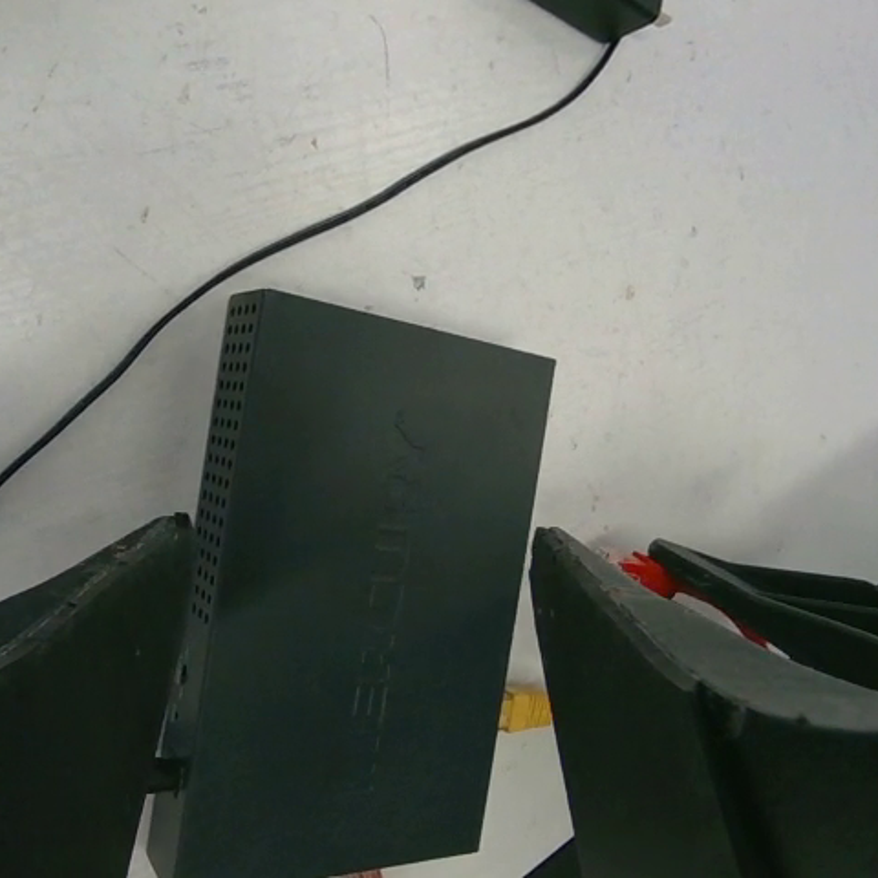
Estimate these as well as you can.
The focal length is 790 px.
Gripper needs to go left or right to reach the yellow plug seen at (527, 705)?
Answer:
right
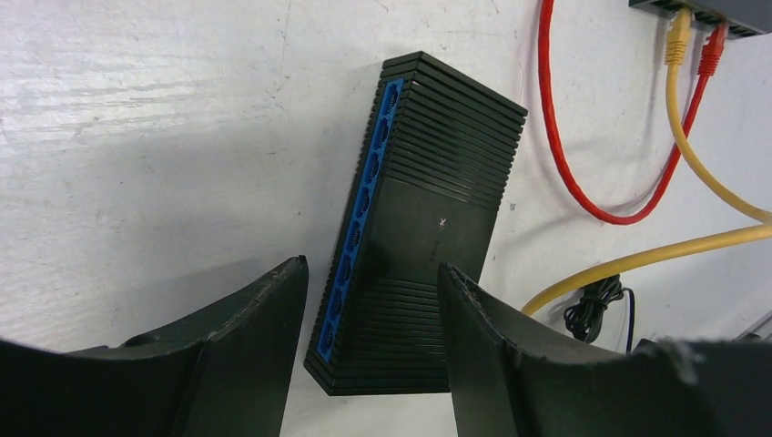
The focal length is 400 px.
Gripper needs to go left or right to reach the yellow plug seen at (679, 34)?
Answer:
right
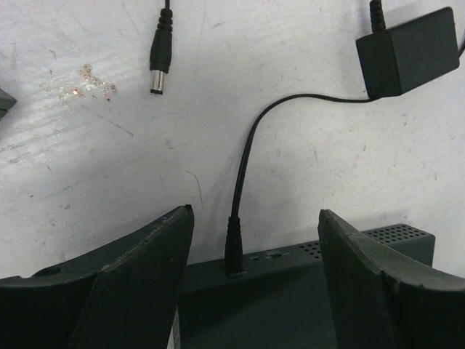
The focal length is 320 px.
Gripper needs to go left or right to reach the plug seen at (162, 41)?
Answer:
left
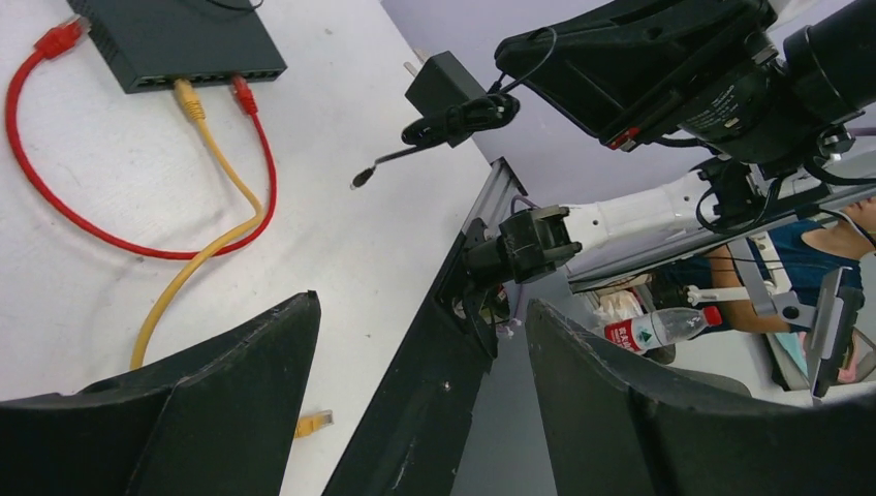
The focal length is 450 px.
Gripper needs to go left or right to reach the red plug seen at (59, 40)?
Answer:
left
